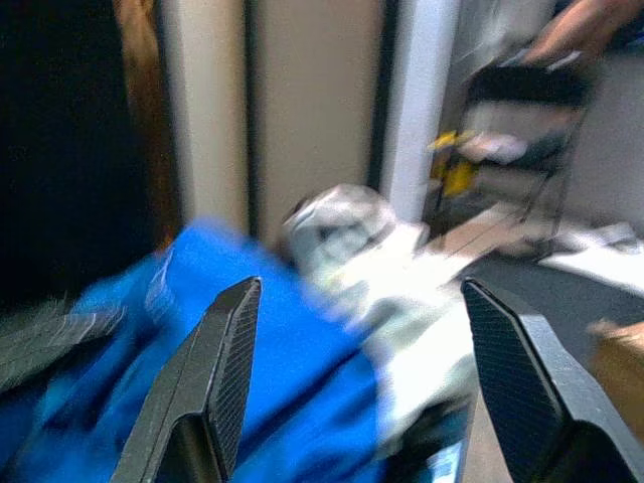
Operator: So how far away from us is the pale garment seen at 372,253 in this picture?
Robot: 27.3 centimetres
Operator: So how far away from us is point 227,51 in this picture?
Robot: 83.0 centimetres
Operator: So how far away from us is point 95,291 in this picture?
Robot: 32.9 centimetres
